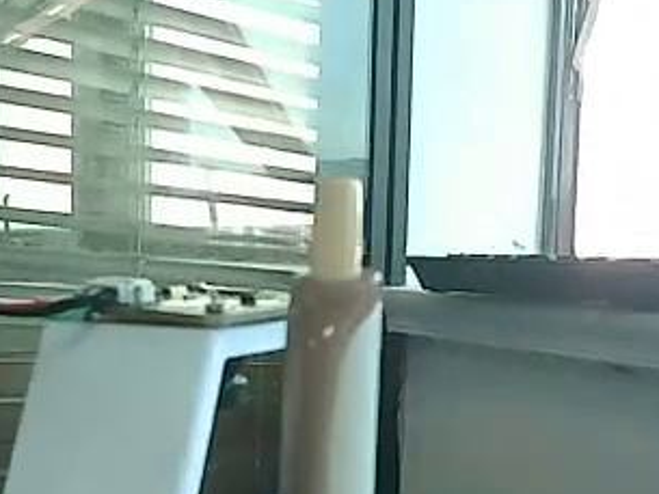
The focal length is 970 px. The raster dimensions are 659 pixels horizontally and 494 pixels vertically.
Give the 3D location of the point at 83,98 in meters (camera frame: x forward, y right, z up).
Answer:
(0.623, -0.151, 0.090)

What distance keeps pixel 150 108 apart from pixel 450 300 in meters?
0.230

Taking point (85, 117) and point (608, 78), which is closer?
point (85, 117)

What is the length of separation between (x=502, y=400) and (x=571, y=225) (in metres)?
0.252

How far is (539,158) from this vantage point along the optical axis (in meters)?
0.798

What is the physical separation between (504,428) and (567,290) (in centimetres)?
13.5

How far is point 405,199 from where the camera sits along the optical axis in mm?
709

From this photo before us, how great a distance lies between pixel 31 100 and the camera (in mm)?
606

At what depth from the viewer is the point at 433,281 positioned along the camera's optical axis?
600 millimetres

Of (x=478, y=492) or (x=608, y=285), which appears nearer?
(x=608, y=285)

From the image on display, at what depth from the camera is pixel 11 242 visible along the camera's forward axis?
597 millimetres

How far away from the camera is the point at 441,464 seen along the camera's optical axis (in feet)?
2.170

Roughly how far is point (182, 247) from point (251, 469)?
0.542 ft

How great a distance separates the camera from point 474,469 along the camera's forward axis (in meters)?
0.631

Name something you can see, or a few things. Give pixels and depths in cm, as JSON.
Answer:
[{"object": "beige pen", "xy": [325, 393], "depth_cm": 11.9}]

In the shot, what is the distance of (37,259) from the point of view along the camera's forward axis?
0.605 metres

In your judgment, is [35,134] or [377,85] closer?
[35,134]

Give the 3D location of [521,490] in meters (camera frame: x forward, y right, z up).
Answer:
(0.594, 0.121, -0.153)
